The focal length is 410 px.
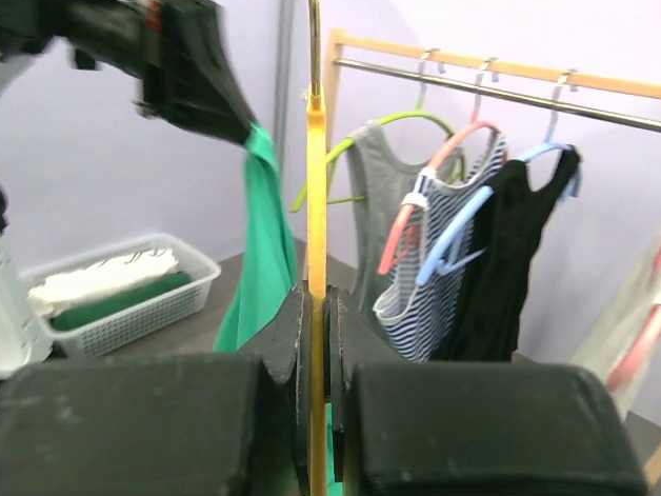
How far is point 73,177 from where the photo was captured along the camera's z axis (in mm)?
834

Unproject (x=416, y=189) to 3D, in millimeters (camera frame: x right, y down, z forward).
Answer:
(91, -62, 435)

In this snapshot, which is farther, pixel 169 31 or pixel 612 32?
pixel 612 32

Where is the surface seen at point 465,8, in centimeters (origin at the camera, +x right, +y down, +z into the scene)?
(26.2, -46.2, 78.5)

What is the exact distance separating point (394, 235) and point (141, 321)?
1.977 ft

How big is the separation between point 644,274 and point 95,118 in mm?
974

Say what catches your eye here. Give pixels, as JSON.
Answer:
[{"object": "hanger", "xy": [316, 183]}]

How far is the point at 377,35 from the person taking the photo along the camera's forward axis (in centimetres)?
92.0

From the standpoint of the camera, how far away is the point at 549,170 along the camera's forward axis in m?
0.77

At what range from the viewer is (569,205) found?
0.77m

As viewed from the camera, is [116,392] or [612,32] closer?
[116,392]

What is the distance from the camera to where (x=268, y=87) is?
1115mm

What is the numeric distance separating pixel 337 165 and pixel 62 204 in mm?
652

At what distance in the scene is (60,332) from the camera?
2.314 ft

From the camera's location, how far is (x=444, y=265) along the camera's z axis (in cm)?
40.2

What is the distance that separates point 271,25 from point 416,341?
89.1 cm

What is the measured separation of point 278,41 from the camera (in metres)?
1.07

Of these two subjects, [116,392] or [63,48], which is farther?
[63,48]
